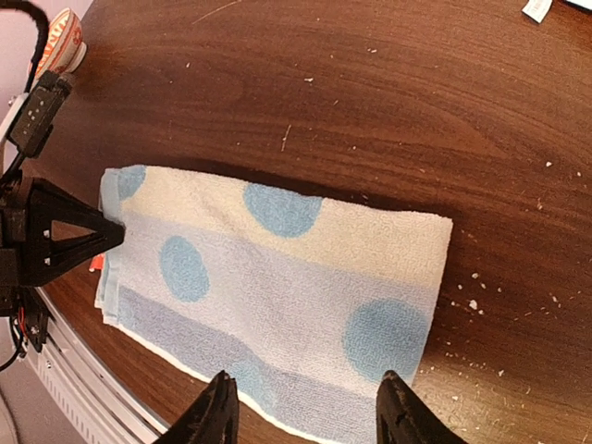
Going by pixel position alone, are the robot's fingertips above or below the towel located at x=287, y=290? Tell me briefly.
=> In the camera image, the robot's fingertips are below the towel located at x=287, y=290.
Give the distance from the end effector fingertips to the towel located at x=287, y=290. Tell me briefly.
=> Distance from the claw tips to the towel located at x=287, y=290 is estimated at 3.0 inches.
